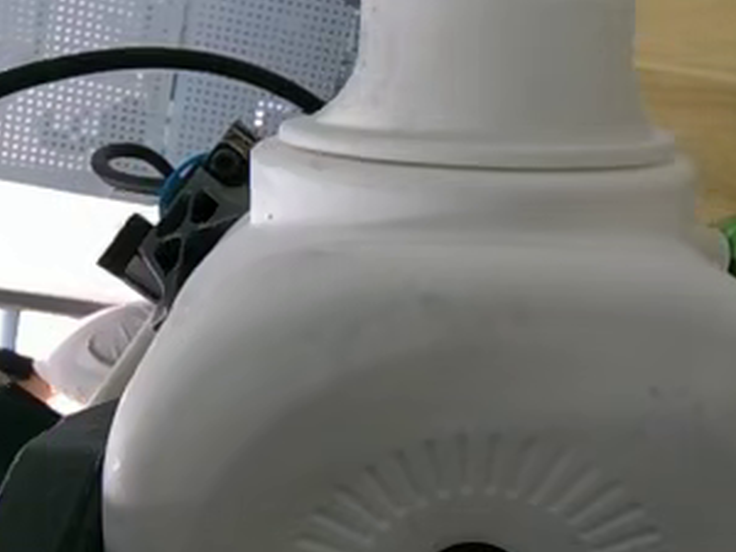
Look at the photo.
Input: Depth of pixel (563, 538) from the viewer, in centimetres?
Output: 6.8 cm
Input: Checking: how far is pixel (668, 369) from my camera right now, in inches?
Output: 2.6 in
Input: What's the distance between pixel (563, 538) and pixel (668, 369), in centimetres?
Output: 1.4 cm
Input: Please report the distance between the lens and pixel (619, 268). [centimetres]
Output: 6.7 cm
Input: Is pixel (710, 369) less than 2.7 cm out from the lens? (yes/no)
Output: No
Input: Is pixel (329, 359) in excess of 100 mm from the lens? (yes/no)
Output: No
